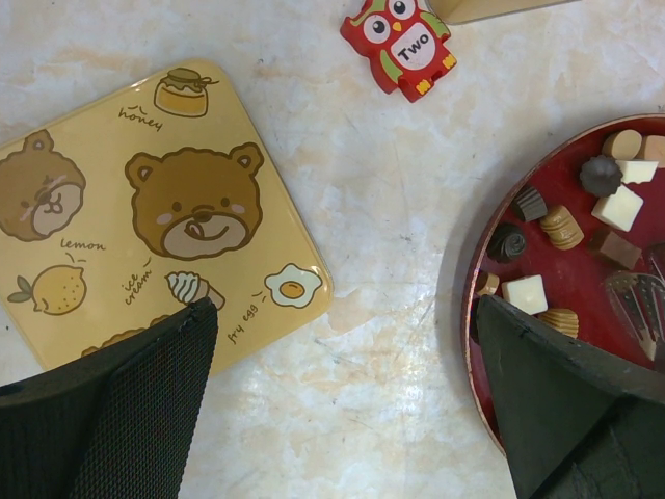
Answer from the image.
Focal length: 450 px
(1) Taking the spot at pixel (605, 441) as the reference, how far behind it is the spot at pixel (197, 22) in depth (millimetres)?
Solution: Roughly 211 millimetres
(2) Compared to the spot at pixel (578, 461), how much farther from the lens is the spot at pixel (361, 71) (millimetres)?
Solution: Roughly 221 millimetres
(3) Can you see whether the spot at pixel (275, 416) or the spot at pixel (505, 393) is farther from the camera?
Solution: The spot at pixel (275, 416)
